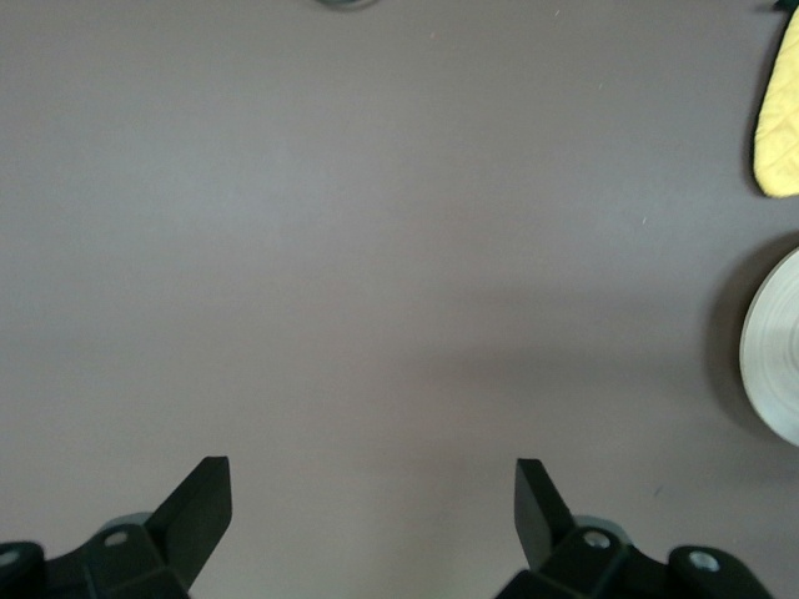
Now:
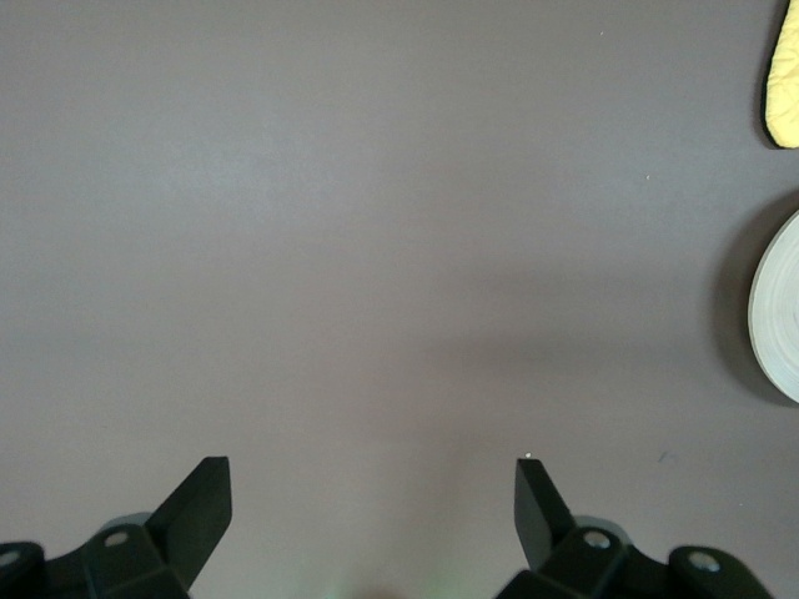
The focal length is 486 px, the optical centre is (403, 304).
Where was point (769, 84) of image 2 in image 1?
[757, 137]
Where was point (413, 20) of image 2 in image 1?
[424, 68]
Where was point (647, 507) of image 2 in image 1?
[642, 541]
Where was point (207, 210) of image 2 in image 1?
[221, 240]
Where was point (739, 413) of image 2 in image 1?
[732, 450]
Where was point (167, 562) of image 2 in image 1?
on the gripper
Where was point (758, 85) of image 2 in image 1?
[747, 138]
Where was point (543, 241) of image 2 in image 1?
[544, 279]
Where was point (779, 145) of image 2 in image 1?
[767, 194]
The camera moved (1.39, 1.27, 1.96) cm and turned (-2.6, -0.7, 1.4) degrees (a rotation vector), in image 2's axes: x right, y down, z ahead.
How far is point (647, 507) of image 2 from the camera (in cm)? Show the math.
Match in image 1: (642, 541)
Lens distortion: small
With the camera's turn undone = (642, 541) rotated by (2.6, 0.7, -1.4) degrees = (650, 510)
Parallax in x = 650 − 647 = 3 px, too small to triangulate
Depth ≈ 67.8 cm
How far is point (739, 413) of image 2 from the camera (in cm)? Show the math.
Match in image 1: (732, 450)
Lens distortion: small
With the camera's turn undone = (732, 450) rotated by (2.6, 0.7, -1.4) degrees = (740, 419)
Parallax in y = 419 − 413 = 6 px, too small to triangulate
Depth ≈ 65.6 cm
